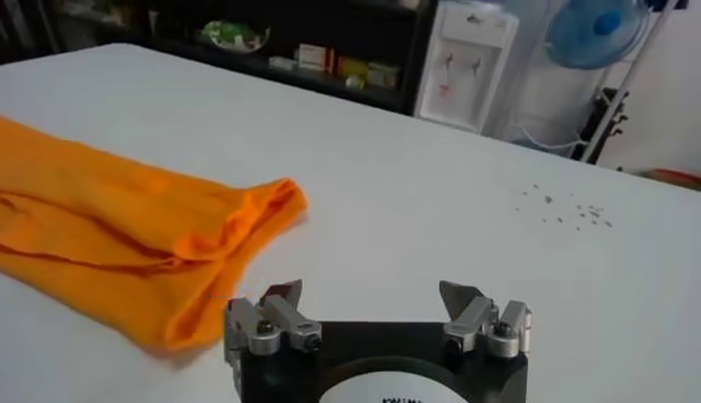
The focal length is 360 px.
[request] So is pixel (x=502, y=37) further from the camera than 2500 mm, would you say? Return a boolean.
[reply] false
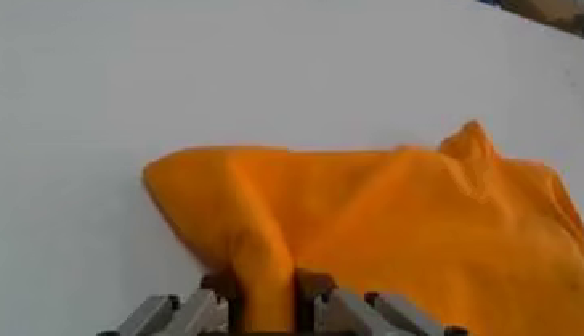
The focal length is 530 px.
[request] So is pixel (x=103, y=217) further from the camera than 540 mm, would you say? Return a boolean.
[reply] false
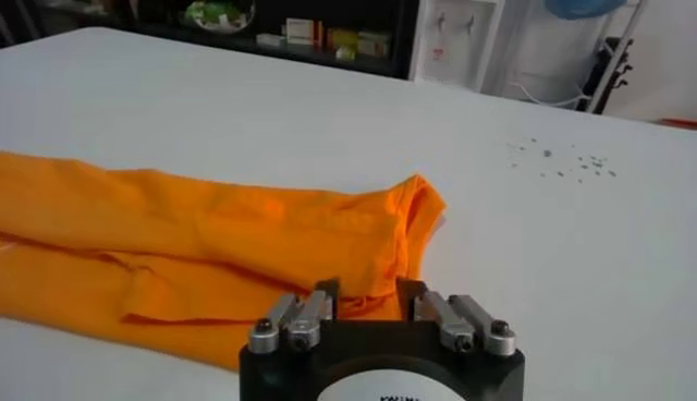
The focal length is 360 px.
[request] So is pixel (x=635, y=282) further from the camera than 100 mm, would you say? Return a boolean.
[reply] true
